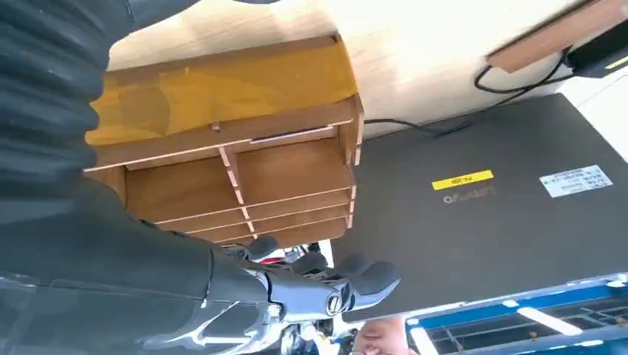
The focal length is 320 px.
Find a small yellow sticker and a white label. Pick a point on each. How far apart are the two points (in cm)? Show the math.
Small yellow sticker: pixel (483, 175), depth ≈ 42.0 cm
White label: pixel (583, 179), depth ≈ 38.5 cm
Offset in the image plane ≈ 10.4 cm
Depth offset = 42.0 - 38.5 = 3.5 cm
Straight-line distance = sqrt(offset in the image plane^2 + depth offset^2) = sqrt(10.4^2 + 3.5^2) = 11.0 cm
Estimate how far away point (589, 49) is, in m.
0.337
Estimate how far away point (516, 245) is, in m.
0.363
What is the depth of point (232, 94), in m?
0.242
